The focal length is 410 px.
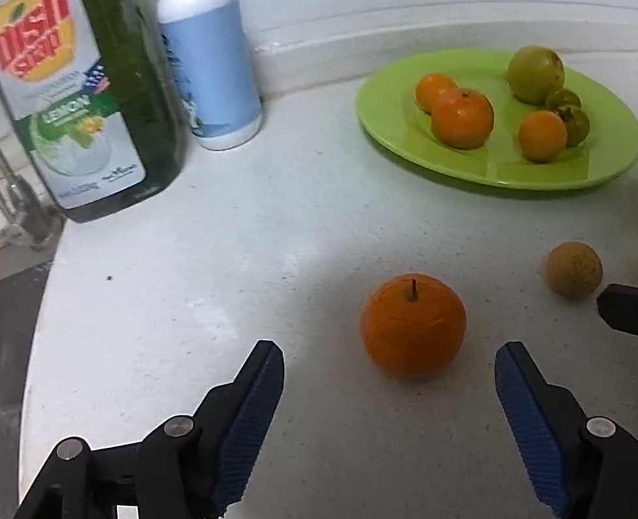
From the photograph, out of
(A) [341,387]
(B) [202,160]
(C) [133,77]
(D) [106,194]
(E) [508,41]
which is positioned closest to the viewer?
(A) [341,387]

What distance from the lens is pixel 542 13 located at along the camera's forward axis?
339 mm

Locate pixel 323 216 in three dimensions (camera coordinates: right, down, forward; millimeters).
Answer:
(2, -25, 232)

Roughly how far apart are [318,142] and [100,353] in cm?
20.5

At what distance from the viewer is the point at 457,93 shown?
232mm

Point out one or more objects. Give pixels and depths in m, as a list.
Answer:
- green dish soap bottle [78, 60]: 0.191 m
- green plate [611, 165]: 0.196 m
- small brown fruit [572, 270]: 0.152 m
- white pump bottle [209, 42]: 0.237 m

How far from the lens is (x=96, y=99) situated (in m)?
0.213

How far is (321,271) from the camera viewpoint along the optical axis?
20.4 cm

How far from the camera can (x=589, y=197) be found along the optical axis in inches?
8.08

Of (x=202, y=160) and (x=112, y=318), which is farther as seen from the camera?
(x=202, y=160)

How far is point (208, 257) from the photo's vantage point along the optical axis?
226 millimetres

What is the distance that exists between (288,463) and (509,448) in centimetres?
8.5

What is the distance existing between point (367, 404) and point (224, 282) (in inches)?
3.97

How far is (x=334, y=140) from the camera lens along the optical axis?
0.943ft

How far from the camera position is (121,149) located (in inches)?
9.54

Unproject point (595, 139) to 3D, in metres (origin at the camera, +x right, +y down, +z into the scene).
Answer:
(0.195, -0.087, 0.230)

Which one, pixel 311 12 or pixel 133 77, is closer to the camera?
pixel 133 77

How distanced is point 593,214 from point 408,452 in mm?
172
